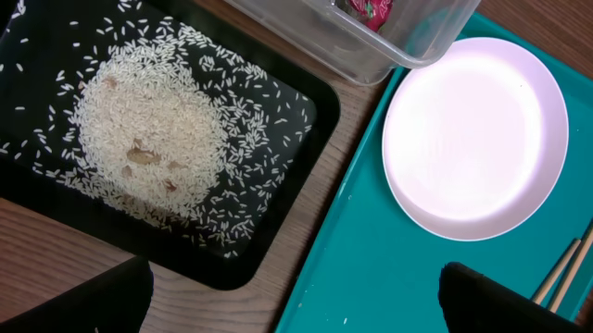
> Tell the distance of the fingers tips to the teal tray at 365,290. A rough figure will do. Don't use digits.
twenty-four centimetres
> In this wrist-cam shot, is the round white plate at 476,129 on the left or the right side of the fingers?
right
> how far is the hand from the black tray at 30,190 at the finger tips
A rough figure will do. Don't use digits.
twenty-six centimetres
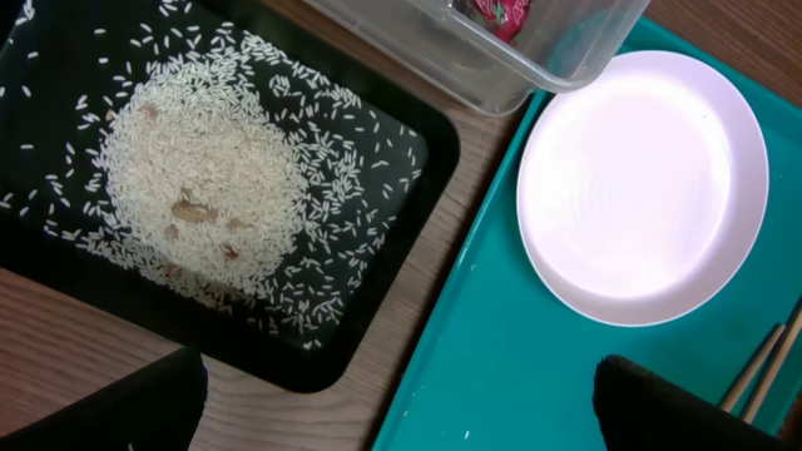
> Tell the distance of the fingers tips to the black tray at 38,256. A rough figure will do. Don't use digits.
twenty-six centimetres
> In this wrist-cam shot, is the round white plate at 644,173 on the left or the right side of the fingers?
right
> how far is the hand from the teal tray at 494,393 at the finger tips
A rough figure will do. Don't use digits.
twenty-four centimetres
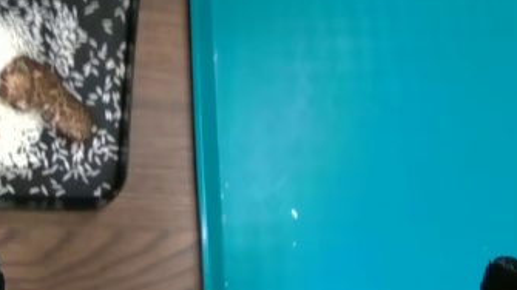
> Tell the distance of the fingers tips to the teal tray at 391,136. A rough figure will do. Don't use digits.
thirty centimetres
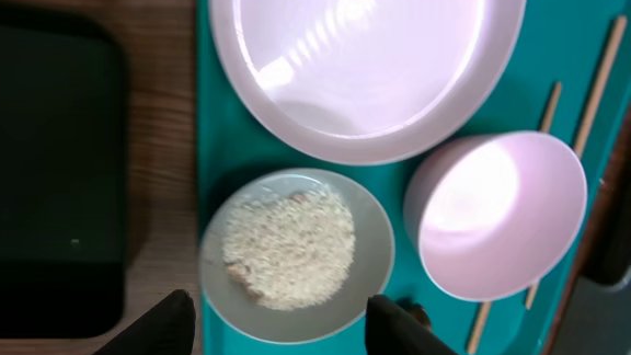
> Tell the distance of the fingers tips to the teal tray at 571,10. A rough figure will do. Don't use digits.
twenty-nine centimetres
